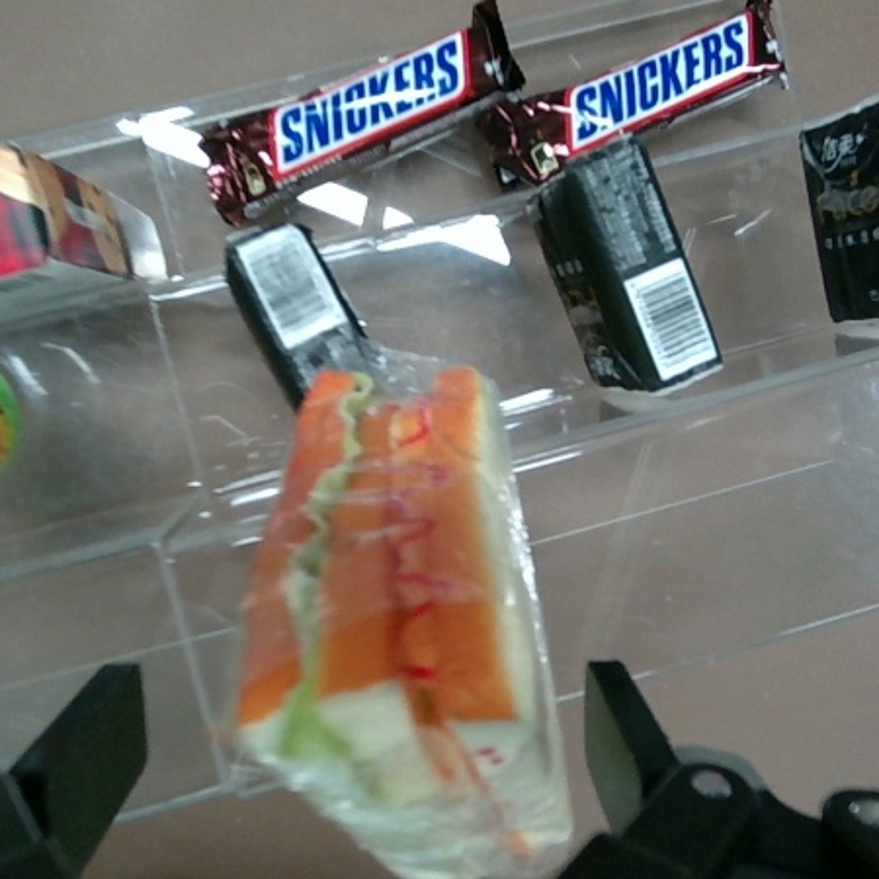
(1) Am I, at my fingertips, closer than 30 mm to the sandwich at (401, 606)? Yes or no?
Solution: No
